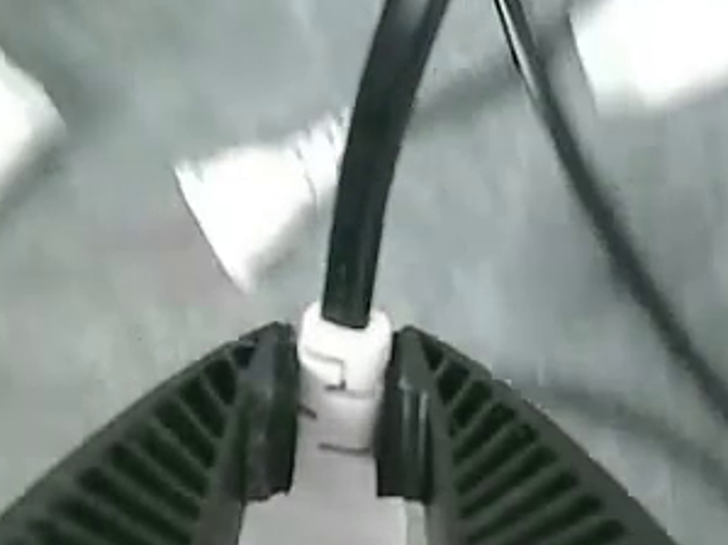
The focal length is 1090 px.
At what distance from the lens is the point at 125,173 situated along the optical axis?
0.239 meters

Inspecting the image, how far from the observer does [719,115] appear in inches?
9.85

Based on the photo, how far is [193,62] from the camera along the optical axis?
23.8 centimetres

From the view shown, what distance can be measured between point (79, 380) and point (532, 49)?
123mm

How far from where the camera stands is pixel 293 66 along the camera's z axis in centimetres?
24.0

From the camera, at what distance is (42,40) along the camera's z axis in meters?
0.235

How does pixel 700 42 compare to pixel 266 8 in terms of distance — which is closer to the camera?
pixel 700 42

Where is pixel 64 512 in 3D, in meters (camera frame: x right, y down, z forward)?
(-0.025, 0.020, 0.097)

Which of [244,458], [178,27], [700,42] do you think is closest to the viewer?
[244,458]

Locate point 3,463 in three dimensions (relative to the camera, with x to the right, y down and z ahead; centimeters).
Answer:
(-7.6, 4.0, 24.1)

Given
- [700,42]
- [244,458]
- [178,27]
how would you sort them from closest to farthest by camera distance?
[244,458] < [700,42] < [178,27]

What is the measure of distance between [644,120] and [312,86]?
7.7cm

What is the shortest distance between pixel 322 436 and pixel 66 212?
133 mm

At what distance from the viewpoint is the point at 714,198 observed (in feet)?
0.825

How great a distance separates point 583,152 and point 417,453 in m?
0.147

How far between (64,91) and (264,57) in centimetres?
4.3

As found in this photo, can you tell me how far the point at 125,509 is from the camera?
99 mm

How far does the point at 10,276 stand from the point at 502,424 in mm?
155

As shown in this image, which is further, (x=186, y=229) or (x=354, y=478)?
(x=186, y=229)

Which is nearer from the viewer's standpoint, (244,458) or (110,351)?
(244,458)

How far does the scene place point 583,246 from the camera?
9.82 inches

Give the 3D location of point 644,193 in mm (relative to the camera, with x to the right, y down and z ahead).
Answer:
(65, -18, 250)

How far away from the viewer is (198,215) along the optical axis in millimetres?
225
